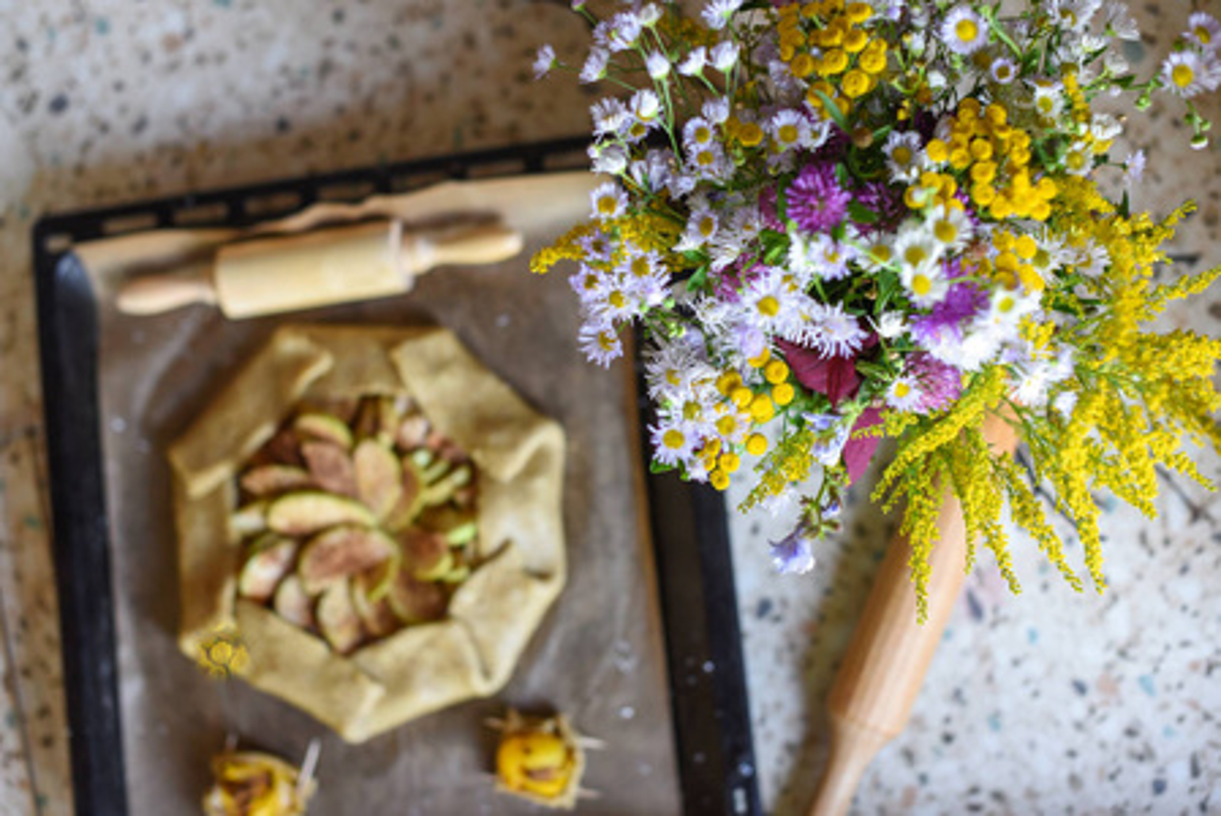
- Roughly how far is the folded pie crust at pixel 501,523 from the sliced apple filling at pixel 357,520 in the actual scene?
- about 8.6 centimeters
- what is distance of the wooden rolling pin at pixel 316,267 to the camera
- about 99.1 centimeters
- what's the real distance the wooden rolling pin at pixel 316,267 to the rolling pin handle at pixel 164,292
- about 9.9 centimeters
- Which of the spot at 1124,363 or the sliced apple filling is the shorter distance from the camera?
- the spot at 1124,363
- Please tell me the depth of the spot at 1219,170 as seen from the camera.
- about 94.4 centimeters
- How far is the rolling pin handle at pixel 164,292 from me, looking through this camera?
- about 101.3 centimeters
